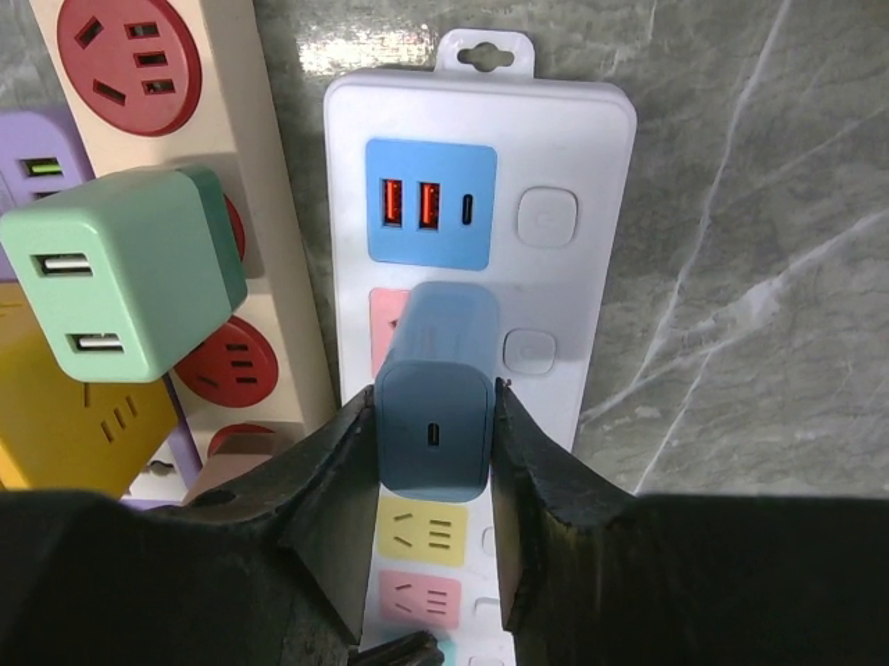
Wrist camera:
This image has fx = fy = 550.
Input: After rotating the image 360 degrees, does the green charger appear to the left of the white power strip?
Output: yes
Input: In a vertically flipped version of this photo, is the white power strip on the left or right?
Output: right
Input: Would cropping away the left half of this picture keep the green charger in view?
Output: no
